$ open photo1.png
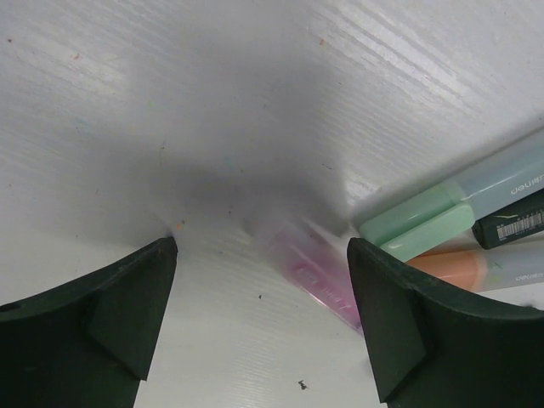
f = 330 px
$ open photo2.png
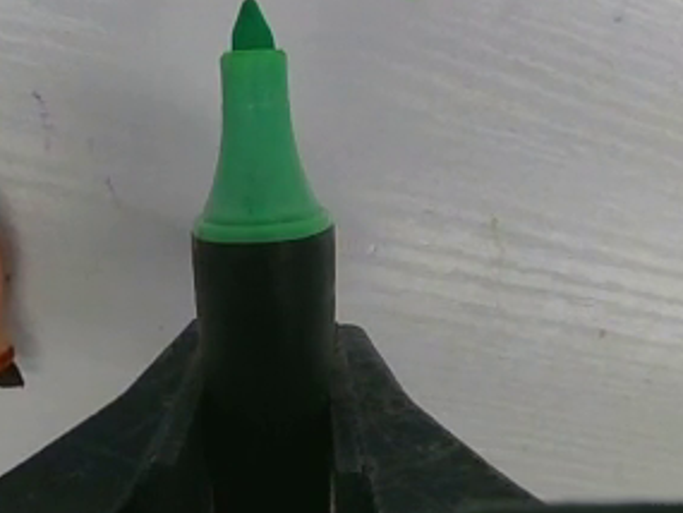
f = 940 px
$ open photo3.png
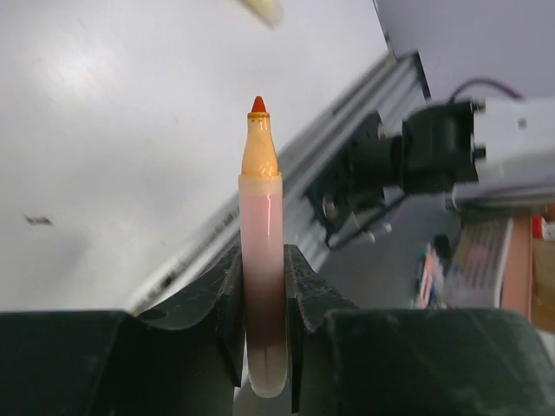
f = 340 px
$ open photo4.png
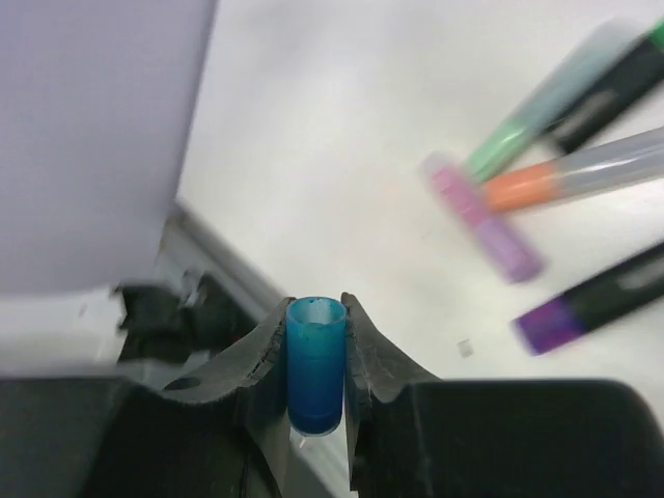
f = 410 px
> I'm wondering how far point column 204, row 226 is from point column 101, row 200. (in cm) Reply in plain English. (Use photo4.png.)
My estimate is 18.6 centimetres.
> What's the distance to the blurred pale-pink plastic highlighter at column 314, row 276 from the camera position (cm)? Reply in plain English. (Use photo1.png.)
Maybe 15.9 centimetres.
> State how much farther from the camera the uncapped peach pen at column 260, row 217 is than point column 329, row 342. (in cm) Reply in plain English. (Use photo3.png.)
Looks like 7.4 centimetres.
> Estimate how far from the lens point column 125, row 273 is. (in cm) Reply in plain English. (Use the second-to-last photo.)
I'd estimate 22.3 centimetres.
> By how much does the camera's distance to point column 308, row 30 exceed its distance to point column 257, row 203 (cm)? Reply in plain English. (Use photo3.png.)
Roughly 27.7 centimetres farther from the camera.
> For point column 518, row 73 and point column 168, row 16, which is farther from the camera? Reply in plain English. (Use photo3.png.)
That would be point column 518, row 73.
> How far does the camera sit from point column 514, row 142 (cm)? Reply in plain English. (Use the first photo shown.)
Point column 514, row 142 sits about 13.4 centimetres away.
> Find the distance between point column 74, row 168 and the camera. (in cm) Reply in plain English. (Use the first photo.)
Point column 74, row 168 sits about 12.6 centimetres away.
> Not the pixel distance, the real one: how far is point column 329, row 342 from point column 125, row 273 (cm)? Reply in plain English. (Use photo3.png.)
Roughly 21.9 centimetres.
